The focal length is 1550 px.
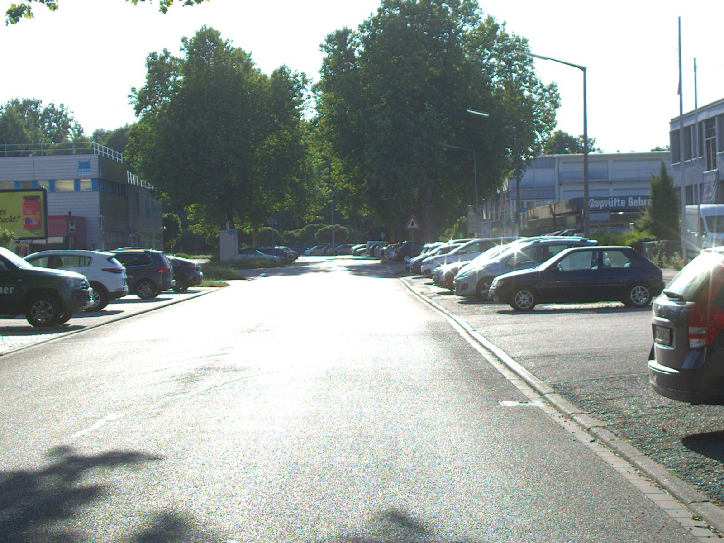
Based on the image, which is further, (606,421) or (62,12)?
(62,12)

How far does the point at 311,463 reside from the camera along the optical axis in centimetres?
1151

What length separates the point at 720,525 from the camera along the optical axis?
867 cm

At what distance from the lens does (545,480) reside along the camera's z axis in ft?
34.8

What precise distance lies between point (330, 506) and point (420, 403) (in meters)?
6.93

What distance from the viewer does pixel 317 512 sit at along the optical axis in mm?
9196

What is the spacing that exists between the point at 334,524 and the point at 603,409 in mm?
6881

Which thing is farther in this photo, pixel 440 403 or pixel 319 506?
pixel 440 403

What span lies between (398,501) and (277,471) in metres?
1.55

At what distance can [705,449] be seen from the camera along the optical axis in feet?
38.4

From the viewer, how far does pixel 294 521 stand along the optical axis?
892 centimetres

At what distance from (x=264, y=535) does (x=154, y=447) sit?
395 cm

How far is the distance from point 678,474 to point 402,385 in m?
7.83

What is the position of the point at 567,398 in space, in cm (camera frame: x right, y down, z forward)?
(217, 134, 1643)

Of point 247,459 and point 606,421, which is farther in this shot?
point 606,421

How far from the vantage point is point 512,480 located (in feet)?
34.8

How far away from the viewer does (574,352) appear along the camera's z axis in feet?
72.5

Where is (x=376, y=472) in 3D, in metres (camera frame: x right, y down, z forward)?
(0.10, 1.41, 10.94)

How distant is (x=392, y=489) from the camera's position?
1019cm

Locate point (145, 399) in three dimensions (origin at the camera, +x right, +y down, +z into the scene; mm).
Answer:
(-2334, 1372, 16700)

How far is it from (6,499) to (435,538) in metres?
3.08

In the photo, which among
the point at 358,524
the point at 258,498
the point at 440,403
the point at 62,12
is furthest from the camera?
the point at 62,12

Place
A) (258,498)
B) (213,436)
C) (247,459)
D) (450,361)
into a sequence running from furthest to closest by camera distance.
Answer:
(450,361), (213,436), (247,459), (258,498)
